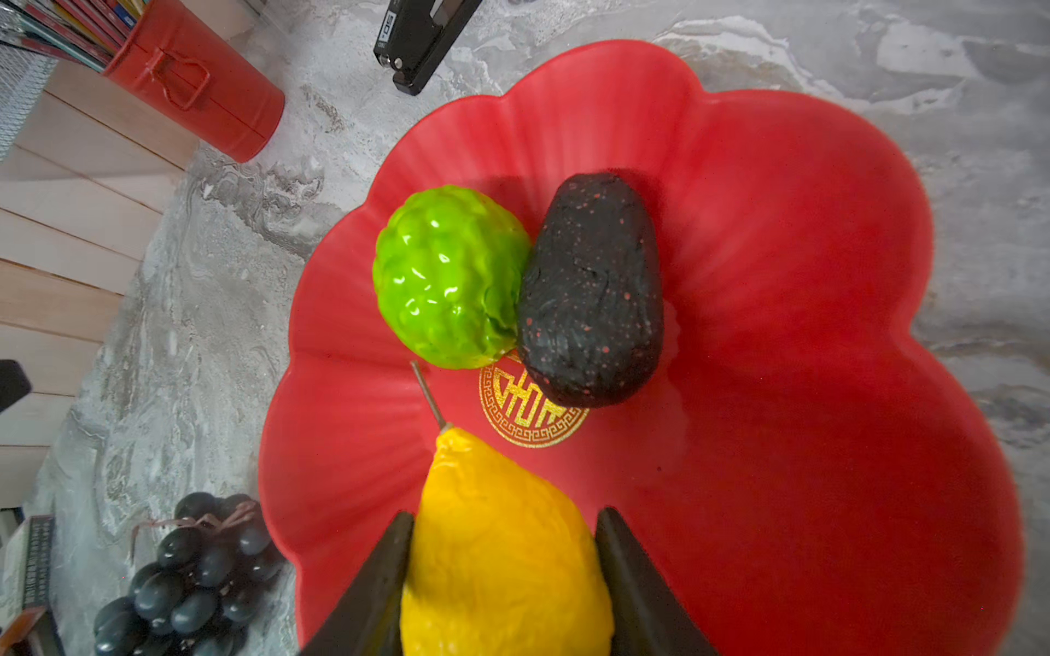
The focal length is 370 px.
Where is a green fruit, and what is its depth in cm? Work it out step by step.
Location: (454, 244)
Edges: (435, 364), (462, 188)
Size in the image = √((462 - 435)² + (364 - 188)²) = 178 px
Real size ≈ 7.0 cm
Distance = focal length × real size / size in the image = 370 × 7.0 / 178 = 14.6 cm
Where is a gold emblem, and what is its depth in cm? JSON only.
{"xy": [523, 415], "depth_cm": 17.5}
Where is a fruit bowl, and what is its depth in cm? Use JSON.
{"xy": [800, 470], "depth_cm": 10.6}
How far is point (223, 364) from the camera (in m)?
0.311
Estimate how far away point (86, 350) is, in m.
0.493
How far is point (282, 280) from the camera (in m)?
0.305
